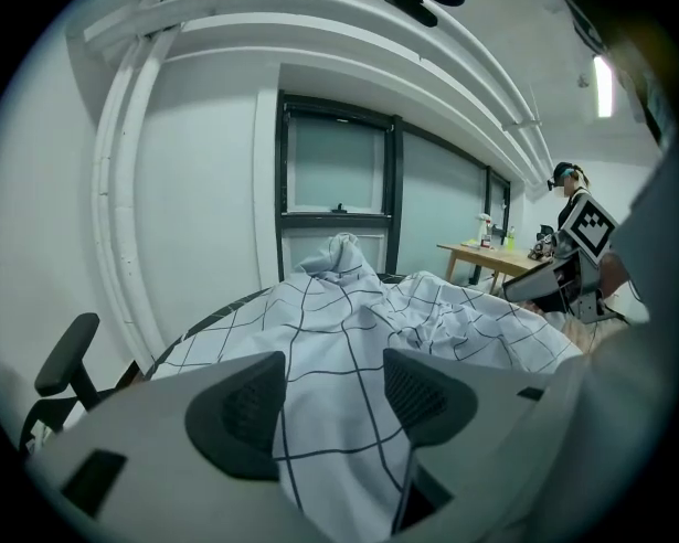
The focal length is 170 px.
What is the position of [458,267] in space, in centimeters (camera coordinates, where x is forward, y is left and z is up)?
(189.7, -153.9, 4.3)

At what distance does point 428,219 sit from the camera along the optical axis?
145.5 cm

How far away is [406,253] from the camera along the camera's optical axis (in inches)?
57.86

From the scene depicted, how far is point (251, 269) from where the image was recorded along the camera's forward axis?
0.763 metres

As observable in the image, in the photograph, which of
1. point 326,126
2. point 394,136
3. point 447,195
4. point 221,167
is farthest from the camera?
point 447,195

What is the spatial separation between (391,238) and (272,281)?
957 millimetres

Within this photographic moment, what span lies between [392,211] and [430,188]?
21.86 inches

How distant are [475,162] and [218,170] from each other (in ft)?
8.405

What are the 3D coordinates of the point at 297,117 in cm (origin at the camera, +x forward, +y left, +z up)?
(83.5, 26.9, 101.8)

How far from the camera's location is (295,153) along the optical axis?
939 mm

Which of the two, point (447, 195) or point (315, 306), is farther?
point (447, 195)

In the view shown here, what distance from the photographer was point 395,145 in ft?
3.470

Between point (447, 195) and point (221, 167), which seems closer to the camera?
point (221, 167)

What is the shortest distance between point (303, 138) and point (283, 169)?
283mm

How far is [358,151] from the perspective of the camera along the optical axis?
107.2cm

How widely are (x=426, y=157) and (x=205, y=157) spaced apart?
66.13 inches

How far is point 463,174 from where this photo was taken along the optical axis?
1.487 meters

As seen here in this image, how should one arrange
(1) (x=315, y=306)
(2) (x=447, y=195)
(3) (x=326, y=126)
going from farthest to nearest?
1. (2) (x=447, y=195)
2. (3) (x=326, y=126)
3. (1) (x=315, y=306)

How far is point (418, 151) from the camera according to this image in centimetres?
121.4

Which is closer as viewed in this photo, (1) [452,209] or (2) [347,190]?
(2) [347,190]

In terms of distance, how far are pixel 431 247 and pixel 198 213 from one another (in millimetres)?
1861

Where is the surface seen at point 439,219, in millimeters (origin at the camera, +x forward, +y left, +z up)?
(1513, -1027, 529)

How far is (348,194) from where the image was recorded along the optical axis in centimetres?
115.9
